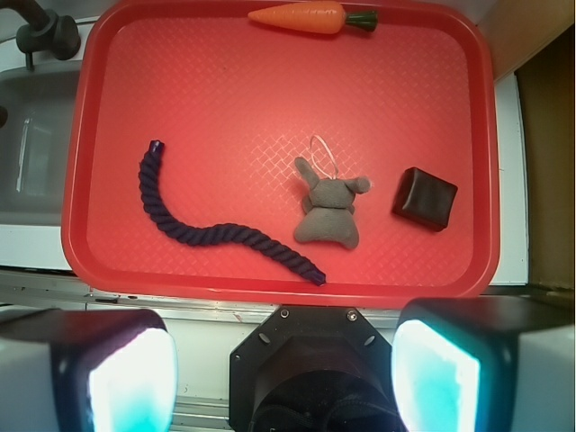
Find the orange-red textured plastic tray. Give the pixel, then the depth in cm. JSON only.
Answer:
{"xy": [224, 80], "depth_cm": 29.7}

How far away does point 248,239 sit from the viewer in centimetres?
27.3

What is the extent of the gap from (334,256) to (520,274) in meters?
0.19

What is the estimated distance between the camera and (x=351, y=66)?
29.5 centimetres

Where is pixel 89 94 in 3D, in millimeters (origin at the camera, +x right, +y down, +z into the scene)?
(-189, -129, 292)

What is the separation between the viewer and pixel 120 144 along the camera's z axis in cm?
29.6

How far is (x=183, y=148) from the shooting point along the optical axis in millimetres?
293

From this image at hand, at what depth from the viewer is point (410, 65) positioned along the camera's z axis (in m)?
0.29

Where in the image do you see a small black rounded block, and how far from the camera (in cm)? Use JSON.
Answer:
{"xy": [425, 198], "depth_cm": 26.5}

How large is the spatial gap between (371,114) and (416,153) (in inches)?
2.30

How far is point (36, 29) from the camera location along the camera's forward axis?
0.899 ft

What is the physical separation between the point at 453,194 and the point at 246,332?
23.2 centimetres

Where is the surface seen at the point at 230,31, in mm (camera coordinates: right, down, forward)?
(-45, -197, 301)

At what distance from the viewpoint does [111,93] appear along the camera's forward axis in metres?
0.30

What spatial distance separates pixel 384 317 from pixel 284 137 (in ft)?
0.64

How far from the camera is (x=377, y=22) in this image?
0.928 feet
